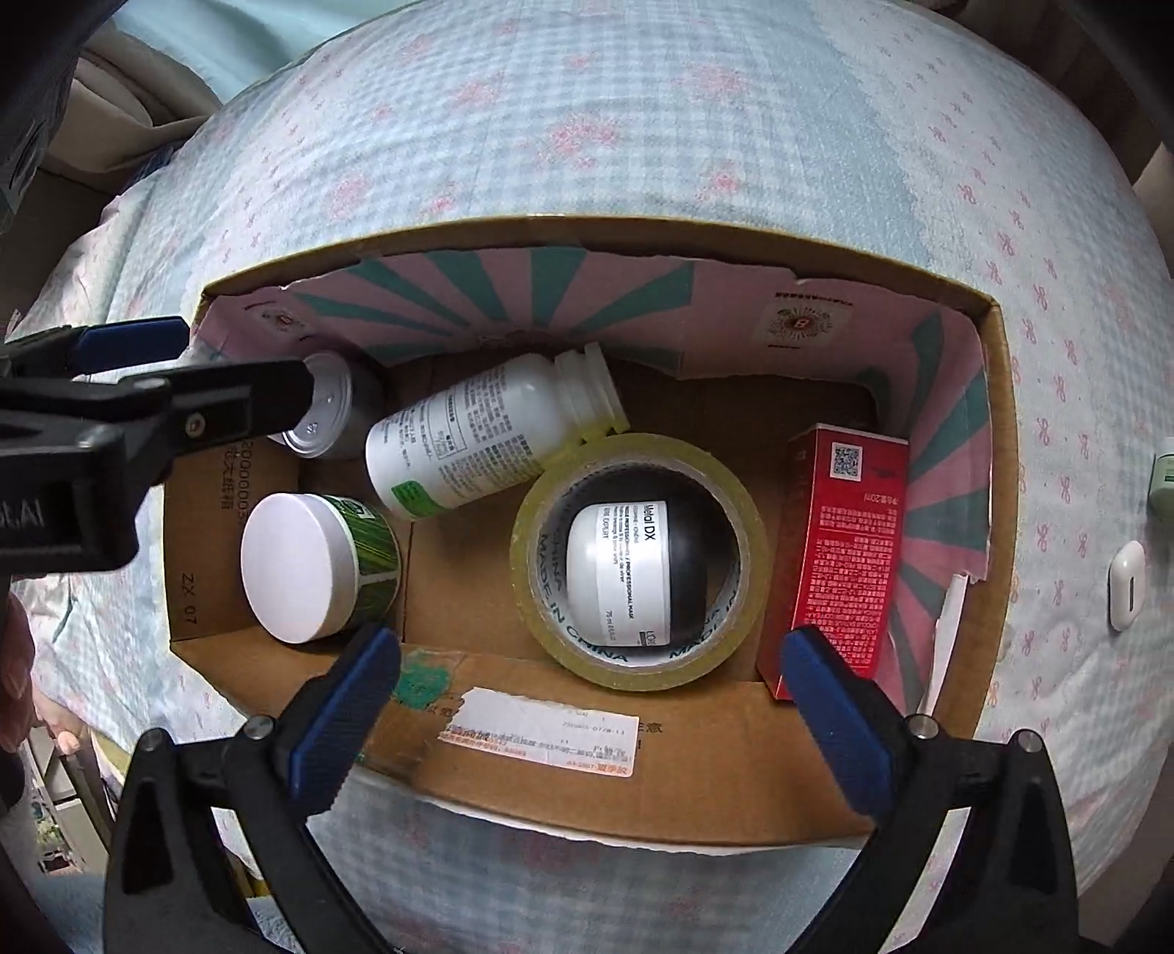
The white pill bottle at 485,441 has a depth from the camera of 0.162 meters.
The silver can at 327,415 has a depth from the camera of 0.180 meters.
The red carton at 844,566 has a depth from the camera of 0.143 meters.
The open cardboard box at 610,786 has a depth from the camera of 0.117 meters.
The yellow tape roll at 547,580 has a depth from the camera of 0.169 meters.
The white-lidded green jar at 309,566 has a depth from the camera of 0.163 meters.
